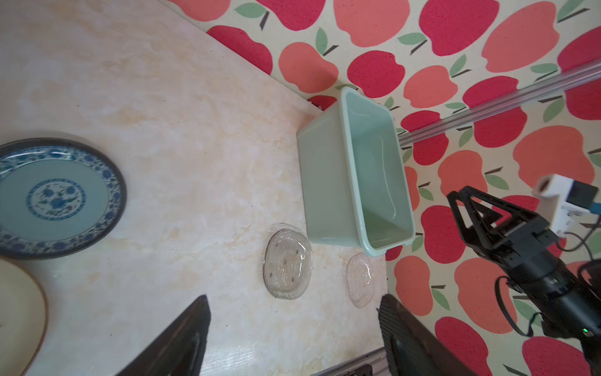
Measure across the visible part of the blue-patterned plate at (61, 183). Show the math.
Real span ~ 14.9 cm
Edges: (63, 139), (63, 255)
Apparent span = 255 - 139 = 116 px
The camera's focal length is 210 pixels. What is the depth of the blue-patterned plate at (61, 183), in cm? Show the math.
Distance = focal length * real span / apparent span = 210 * 14.9 / 116 = 27.0 cm
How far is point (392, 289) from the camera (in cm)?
83.1
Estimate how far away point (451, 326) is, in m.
0.669
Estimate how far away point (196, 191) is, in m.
0.414
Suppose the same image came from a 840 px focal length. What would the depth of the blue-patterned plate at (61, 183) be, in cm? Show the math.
Distance = focal length * real span / apparent span = 840 * 14.9 / 116 = 107.9 cm
